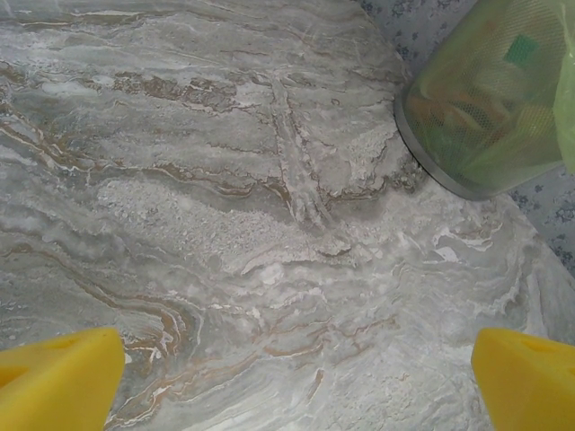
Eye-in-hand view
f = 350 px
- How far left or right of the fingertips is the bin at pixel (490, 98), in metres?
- For the bin at pixel (490, 98): 0.215 metres right.
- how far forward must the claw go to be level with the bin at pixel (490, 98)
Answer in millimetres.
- 341 millimetres or so.
